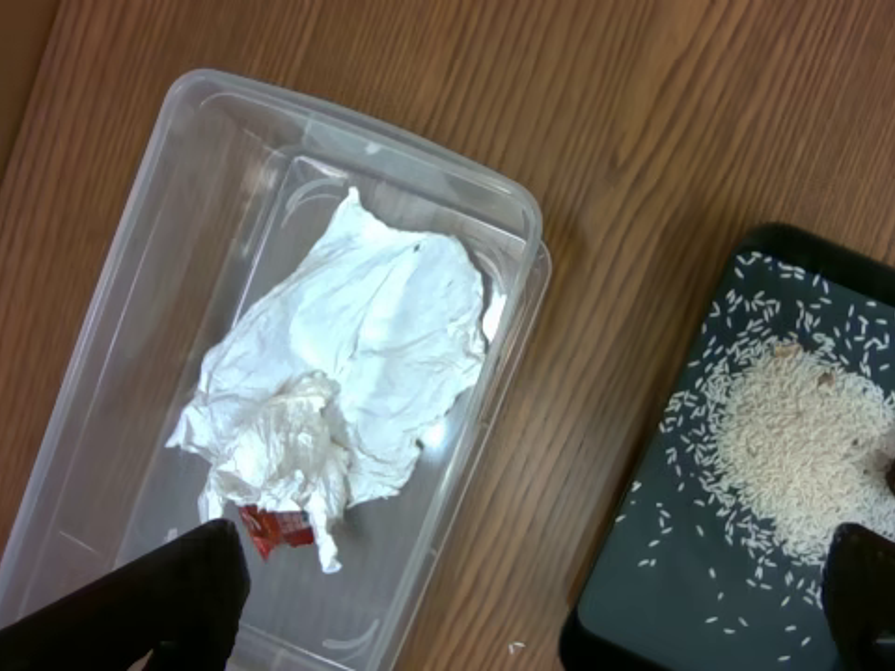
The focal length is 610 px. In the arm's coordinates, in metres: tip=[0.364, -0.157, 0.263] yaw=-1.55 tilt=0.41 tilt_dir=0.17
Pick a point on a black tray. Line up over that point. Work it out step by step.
Black tray: pixel (638, 627)
Spot straight below the gripper: (564, 380)
Error right in the picture: about 0.046 m
Error up in the picture: about -0.149 m
Picture right, in the arm's axes = (cos(yaw), sin(yaw)) = (cos(-1.55), sin(-1.55)) = (0.021, -1.000)
Picture up, in the arm's axes = (-sin(yaw), cos(yaw)) = (1.000, 0.021)
Move = error right * picture right + error up * picture up = 0.046 * (0.021, -1.000) + (-0.149) * (1.000, 0.021) = (-0.148, -0.049) m
Target = tip + move = (0.364, -0.157) + (-0.148, -0.049) = (0.216, -0.206) m
Length of the move = sqrt((-0.148)^2 + (-0.049)^2) = 0.156 m
Already lined up (within 0.02 m)? 0.156 >= 0.02, so no
